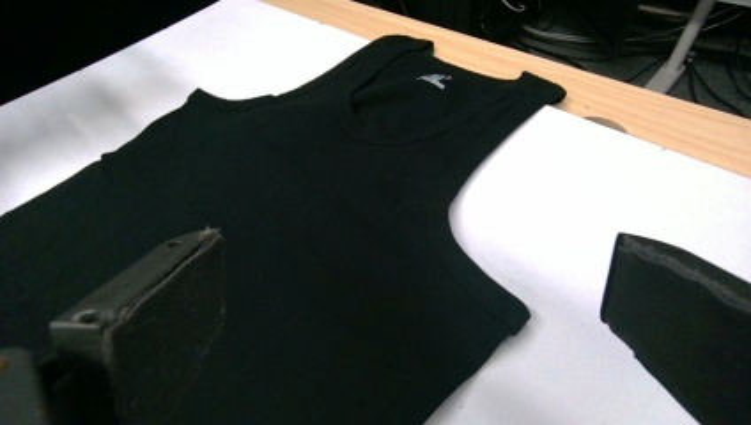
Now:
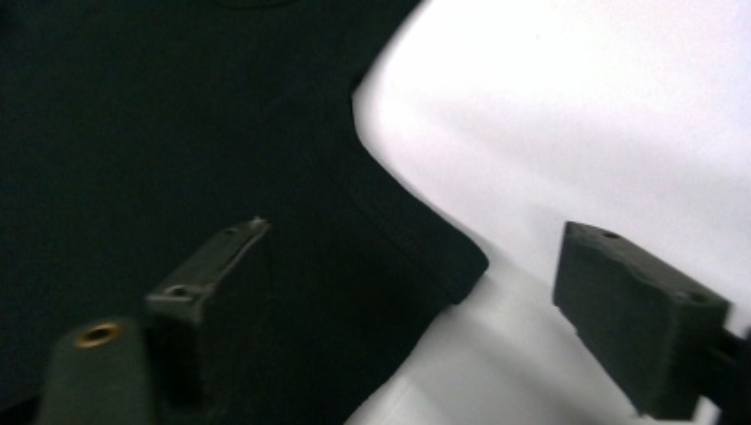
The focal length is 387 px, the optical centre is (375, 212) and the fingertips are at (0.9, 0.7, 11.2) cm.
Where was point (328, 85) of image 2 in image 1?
[432, 204]
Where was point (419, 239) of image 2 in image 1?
[493, 300]
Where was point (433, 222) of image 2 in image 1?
[501, 293]
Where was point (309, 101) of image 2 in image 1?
[421, 212]
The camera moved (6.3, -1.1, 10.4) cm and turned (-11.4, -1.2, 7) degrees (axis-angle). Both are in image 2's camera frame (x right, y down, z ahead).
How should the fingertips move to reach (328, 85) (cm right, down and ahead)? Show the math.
Match in image 1: (432, 204)
Lens distortion: small
Without the rotation = (432, 204) rotated by (11.4, 1.2, -7) degrees = (436, 118)
Disparity in x = 436 - 328 = 108 px
Pixels from centre = 436 - 375 = 61 px
Depth = (focal length × move right - pixels from centre × move ahead) / disparity = (387 × 6.3 - 61 × 10.4) / 108 = (2438.1 - 634.4) / 108 = 1803.7 / 108 = 16.7 cm
Right of the camera = (x - centre x) × depth / focal length = (328 - 375) × 16.7 / 387 = -2.0 cm
Down from the camera = (y - centre y) × depth / focal length = (85 - 212) × 16.7 / 387 = -5.5 cm
Offset = (right, down, depth) - fingertips = (-2.0, -5.5, 16.7) - (0.9, 0.7, 11.2) = (-2.9, -6.2, 5.5) cm
Would the fingertips close on that exact spot? no
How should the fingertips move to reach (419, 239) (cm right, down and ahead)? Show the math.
Match in image 1: (493, 300)
Lens distortion: small
Without the rotation = (493, 300) rotated by (11.4, 1.2, -7) degrees = (504, 207)
Disparity in x = 504 - 419 = 85 px
Pixels from centre = 504 - 375 = 129 px
Depth = (focal length × move right - pixels from centre × move ahead) / disparity = (387 × 6.3 - 129 × 10.4) / 85 = (2438.1 - 1341.6) / 85 = 1096.5 / 85 = 12.9 cm
Right of the camera = (x - centre x) × depth / focal length = (419 - 375) × 12.9 / 387 = 1.5 cm
Down from the camera = (y - centre y) × depth / focal length = (239 - 212) × 12.9 / 387 = 0.9 cm
Offset = (right, down, depth) - fingertips = (1.5, 0.9, 12.9) - (0.9, 0.7, 11.2) = (0.6, 0.2, 1.7) cm
Would the fingertips close on that exact spot? no
